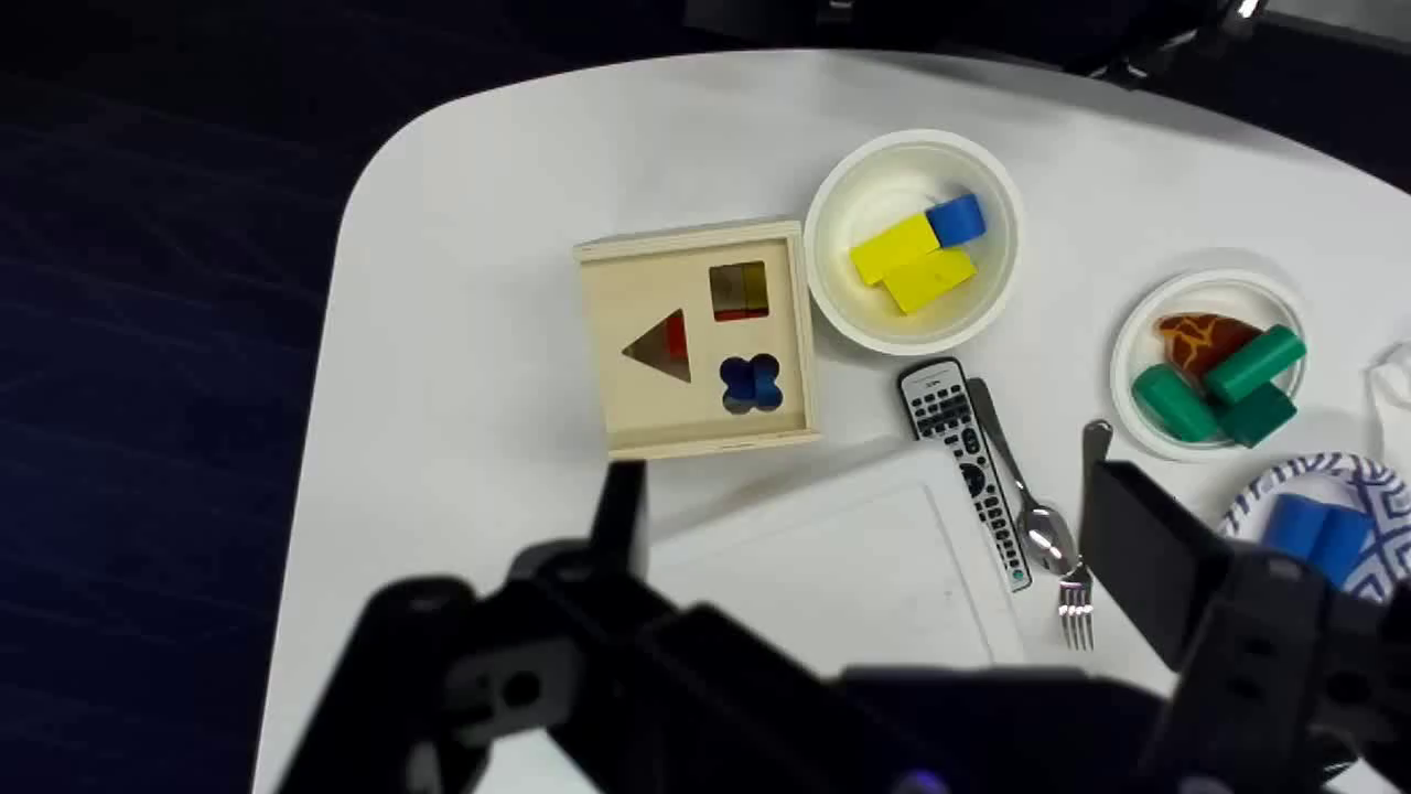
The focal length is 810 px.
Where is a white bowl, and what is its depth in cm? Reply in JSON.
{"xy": [918, 167], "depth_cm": 58.8}
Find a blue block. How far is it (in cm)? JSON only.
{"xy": [957, 222], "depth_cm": 58.8}
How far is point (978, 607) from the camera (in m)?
0.601
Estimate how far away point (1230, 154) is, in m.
0.584
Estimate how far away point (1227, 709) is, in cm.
8.1
